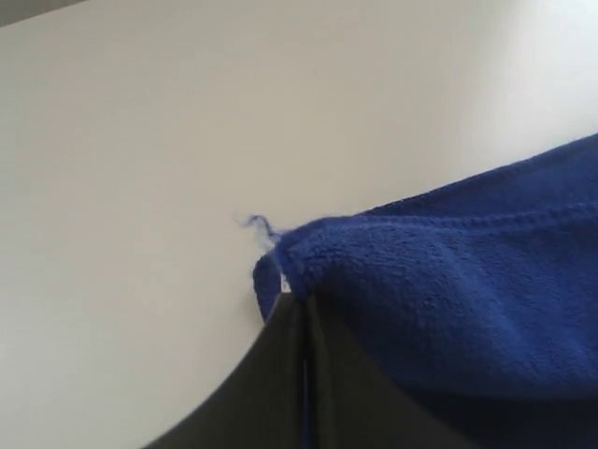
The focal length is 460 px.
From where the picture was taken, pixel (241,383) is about 7.6 cm away.
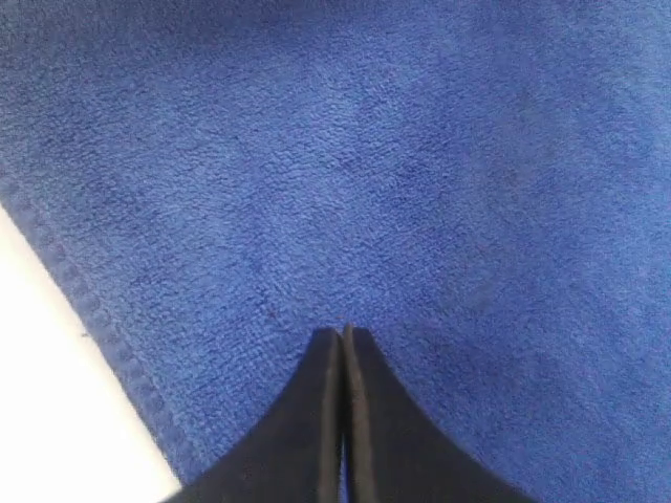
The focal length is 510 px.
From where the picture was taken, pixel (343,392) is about 9.2 cm away.
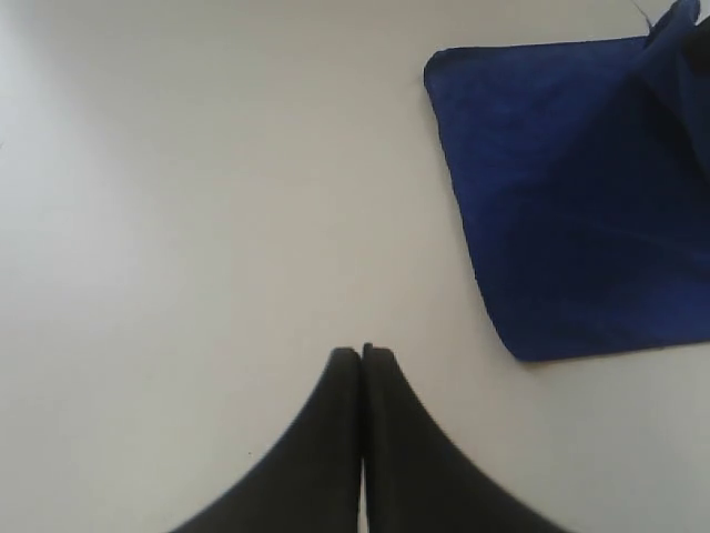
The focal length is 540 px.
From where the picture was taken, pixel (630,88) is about 47.0 cm away.
